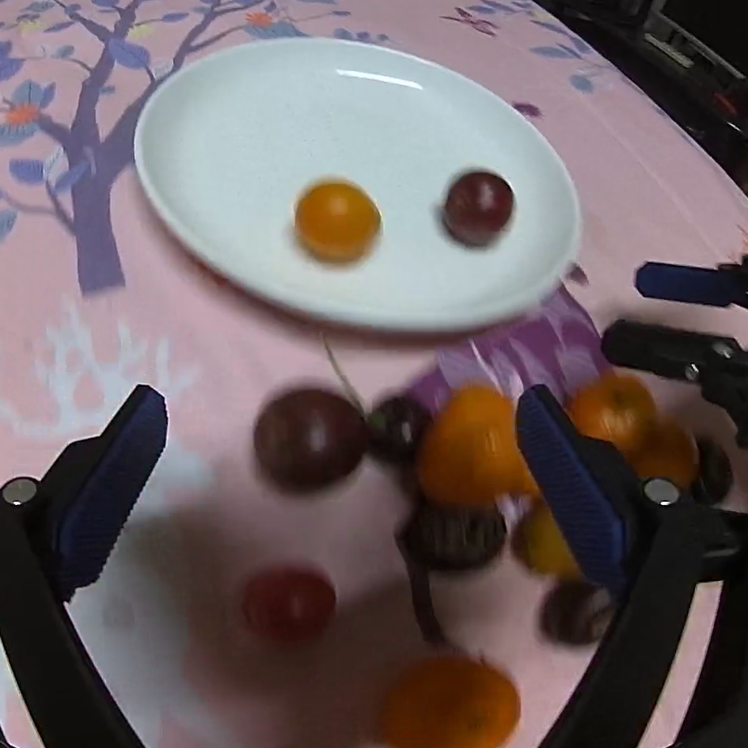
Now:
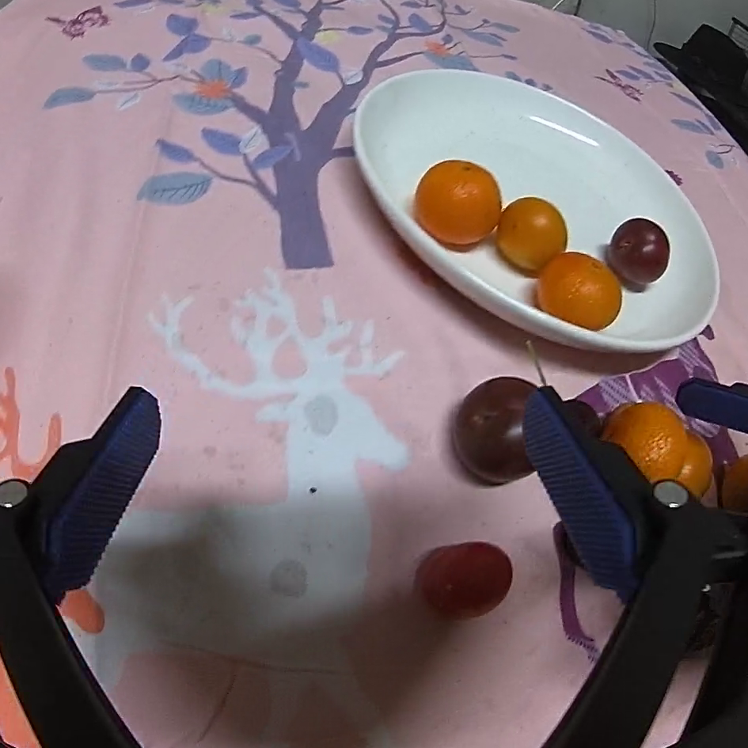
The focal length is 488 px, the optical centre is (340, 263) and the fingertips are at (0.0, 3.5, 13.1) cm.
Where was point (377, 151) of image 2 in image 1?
[163, 150]
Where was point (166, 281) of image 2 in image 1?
out of view
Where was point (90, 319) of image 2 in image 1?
out of view
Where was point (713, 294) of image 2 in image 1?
[571, 236]
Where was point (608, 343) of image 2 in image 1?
[442, 316]
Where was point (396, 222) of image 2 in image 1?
[174, 230]
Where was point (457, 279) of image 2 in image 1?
[245, 282]
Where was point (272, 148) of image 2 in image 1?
[71, 168]
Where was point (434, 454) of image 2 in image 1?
[241, 472]
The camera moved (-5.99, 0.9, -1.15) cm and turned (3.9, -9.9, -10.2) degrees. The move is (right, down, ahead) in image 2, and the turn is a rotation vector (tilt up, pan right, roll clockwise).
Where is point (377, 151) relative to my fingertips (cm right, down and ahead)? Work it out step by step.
Match in image 1: (163, 150)
Lens distortion: too large to triangulate
Estimated depth ≈ 28.0 cm
Right of the camera = (x - centre x) * depth / focal length = (377 - 340) * 28.0 / 488 = 2.1 cm
Down from the camera = (y - centre y) * depth / focal length = (151 - 263) * 28.0 / 488 = -6.4 cm
Offset = (right, down, depth) - fingertips = (2.1, -6.4, 28.0) - (0.0, 3.5, 13.1) = (2.1, -9.9, 14.9) cm
Would the fingertips close on that exact spot? no
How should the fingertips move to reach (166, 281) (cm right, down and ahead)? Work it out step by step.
Match in image 1: out of view, so can't triangulate
Estimated depth ≈ 21.4 cm
Right of the camera ≈ -8.0 cm
Down from the camera ≈ 0.8 cm
Offset = (right, down, depth) - fingertips = (-8.0, 0.8, 21.4) - (0.0, 3.5, 13.1) = (-8.0, -2.7, 8.3) cm
Would the fingertips close on that exact spot? no
